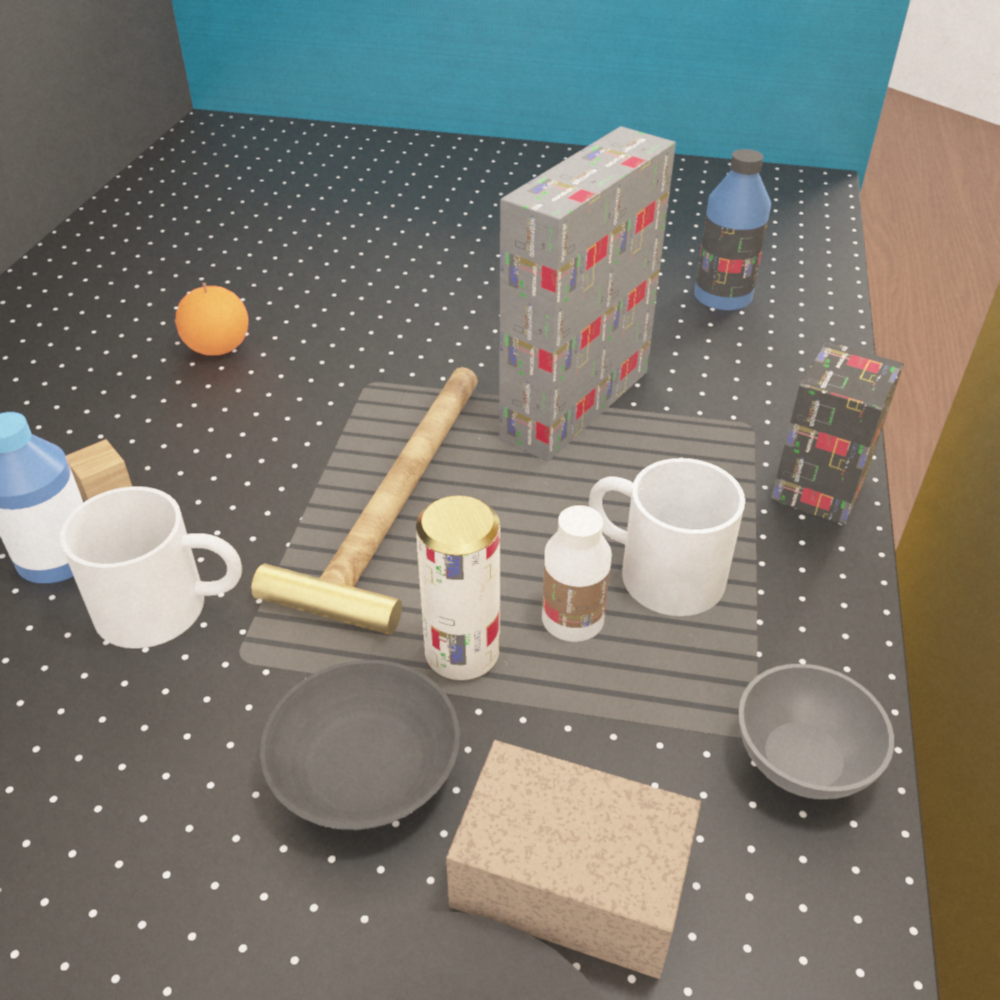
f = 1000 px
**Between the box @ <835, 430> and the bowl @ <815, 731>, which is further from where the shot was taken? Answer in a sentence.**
Of the pair the bowl @ <815, 731> and the box @ <835, 430>, the one farther out is the box.

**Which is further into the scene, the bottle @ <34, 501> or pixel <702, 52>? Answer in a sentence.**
For the bottle @ <34, 501> versus pixel <702, 52>, the deeper object is pixel <702, 52>.

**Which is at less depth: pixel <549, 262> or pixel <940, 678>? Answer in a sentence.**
For pixel <549, 262> versus pixel <940, 678>, closer to the camera is pixel <549, 262>.

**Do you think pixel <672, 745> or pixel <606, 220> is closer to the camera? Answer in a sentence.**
Checking pixel <672, 745> against pixel <606, 220>, the one with less depth is pixel <672, 745>.

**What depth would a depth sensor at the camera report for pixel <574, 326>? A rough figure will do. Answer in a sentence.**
The distance between the lens and pixel <574, 326> is 82 cm.

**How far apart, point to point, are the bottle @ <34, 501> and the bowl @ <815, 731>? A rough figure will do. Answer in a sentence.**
Measured in 3D, the distance from the bottle @ <34, 501> to the bowl @ <815, 731> is 57 cm.

